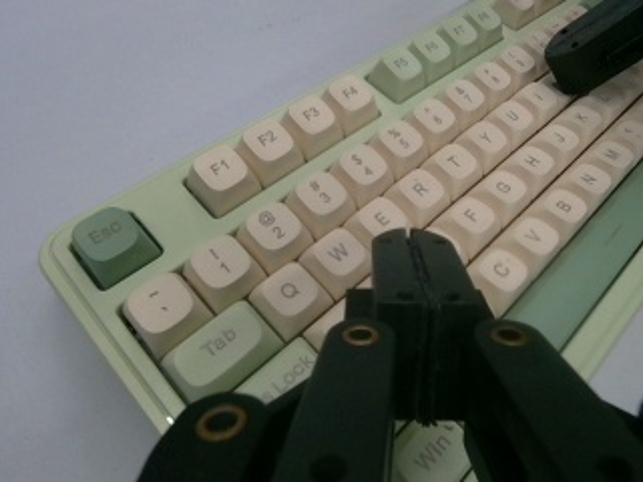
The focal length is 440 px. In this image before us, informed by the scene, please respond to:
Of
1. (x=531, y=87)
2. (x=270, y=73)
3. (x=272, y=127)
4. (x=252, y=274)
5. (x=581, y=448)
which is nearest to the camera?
(x=581, y=448)

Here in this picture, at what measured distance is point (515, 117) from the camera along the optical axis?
0.547ft

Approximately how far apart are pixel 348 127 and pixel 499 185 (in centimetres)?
5.9

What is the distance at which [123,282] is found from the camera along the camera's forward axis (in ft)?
0.427

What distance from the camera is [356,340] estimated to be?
0.220ft

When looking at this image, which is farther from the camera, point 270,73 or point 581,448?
point 270,73

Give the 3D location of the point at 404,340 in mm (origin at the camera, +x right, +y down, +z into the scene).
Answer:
(14, 17, 72)

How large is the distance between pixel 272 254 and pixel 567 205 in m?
0.102

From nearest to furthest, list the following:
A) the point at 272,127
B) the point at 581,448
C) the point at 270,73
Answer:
the point at 581,448 < the point at 272,127 < the point at 270,73

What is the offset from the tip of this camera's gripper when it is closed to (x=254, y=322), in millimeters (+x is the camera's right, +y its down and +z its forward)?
(-38, 14, 8)

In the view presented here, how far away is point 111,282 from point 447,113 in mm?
127

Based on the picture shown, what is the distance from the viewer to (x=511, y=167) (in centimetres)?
15.5

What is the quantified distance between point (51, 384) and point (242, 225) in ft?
0.257

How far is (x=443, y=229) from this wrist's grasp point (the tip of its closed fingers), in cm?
3.5

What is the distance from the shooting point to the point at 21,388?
0.143m

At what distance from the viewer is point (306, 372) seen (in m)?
0.114

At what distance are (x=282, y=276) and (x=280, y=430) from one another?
0.224 ft

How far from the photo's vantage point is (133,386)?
117mm

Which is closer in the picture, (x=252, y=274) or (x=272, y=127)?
(x=252, y=274)

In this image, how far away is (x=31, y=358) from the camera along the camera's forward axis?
0.487 ft

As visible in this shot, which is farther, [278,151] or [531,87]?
[531,87]

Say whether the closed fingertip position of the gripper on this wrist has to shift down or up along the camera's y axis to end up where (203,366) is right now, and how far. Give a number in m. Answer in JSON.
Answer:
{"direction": "down", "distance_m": 0.024}

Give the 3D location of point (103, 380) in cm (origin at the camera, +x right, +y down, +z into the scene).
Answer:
(-6.8, 4.4, 14.4)

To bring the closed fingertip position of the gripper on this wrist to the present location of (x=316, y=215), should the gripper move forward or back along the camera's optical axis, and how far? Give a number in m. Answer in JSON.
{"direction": "forward", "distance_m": 0.025}

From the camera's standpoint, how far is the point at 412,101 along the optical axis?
175 millimetres

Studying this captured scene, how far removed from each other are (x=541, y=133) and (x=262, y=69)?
0.470 ft

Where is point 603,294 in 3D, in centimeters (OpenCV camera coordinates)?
(9.2, 1.7, 13.4)
